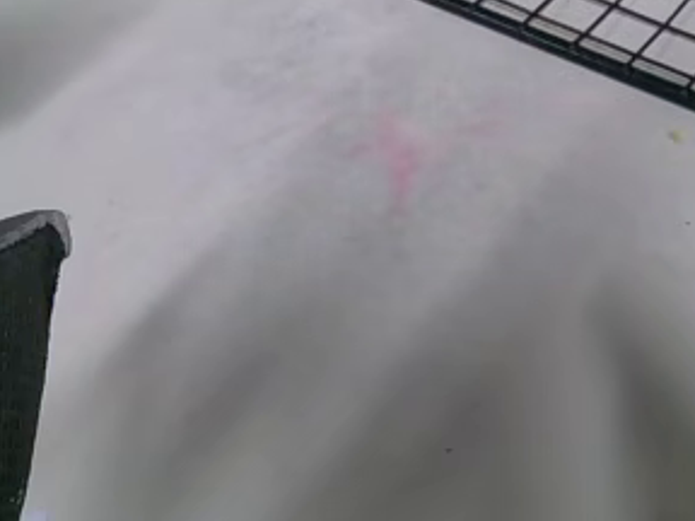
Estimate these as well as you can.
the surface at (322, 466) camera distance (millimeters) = 147
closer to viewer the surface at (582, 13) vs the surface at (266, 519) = surface at (266, 519)
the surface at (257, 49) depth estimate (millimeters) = 208
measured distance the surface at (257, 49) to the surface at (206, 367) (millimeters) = 80
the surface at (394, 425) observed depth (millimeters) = 150
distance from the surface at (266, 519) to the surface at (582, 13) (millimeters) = 122
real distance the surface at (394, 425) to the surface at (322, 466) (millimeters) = 13
